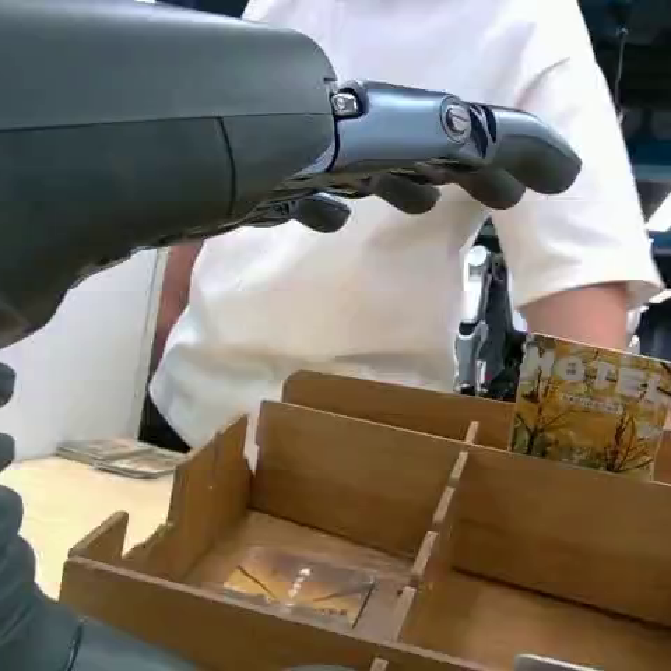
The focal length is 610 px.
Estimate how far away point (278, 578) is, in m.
0.23
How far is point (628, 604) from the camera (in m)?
0.22
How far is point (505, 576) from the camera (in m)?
0.24
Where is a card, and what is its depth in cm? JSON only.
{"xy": [592, 406], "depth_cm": 22.2}
